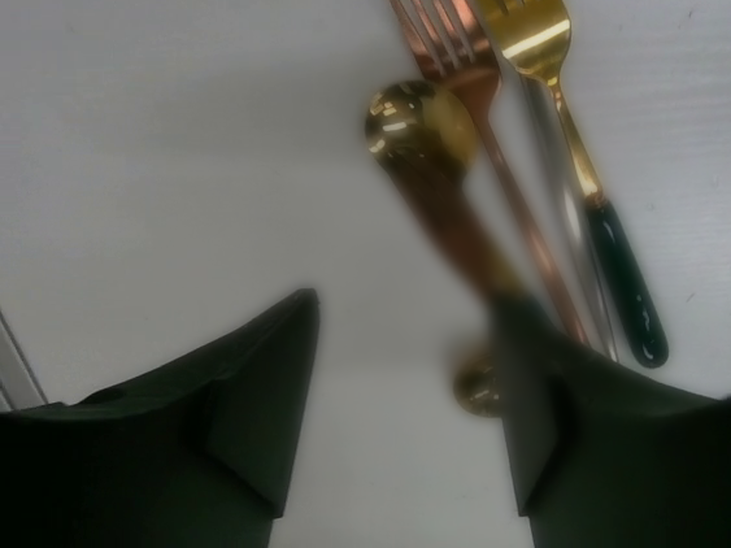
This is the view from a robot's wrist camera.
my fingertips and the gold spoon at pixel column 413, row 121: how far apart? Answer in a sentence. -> The Euclidean distance from the gripper fingertips to the gold spoon at pixel column 413, row 121 is 6.9 cm.
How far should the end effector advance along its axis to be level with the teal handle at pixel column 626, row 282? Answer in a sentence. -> Counting only the direction the gripper points, the teal handle at pixel column 626, row 282 is ahead of the jaw tips by 3.3 cm.
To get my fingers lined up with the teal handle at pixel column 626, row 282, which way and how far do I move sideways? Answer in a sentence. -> Lining my fingers up with the teal handle at pixel column 626, row 282 takes a sideways move of 8.8 cm to the right.
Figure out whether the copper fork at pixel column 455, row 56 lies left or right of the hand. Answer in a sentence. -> From the hand's current position, the copper fork at pixel column 455, row 56 is to the right.
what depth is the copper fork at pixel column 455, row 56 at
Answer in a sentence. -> Relative to the camera, the copper fork at pixel column 455, row 56 sits at a depth of 18.3 cm.
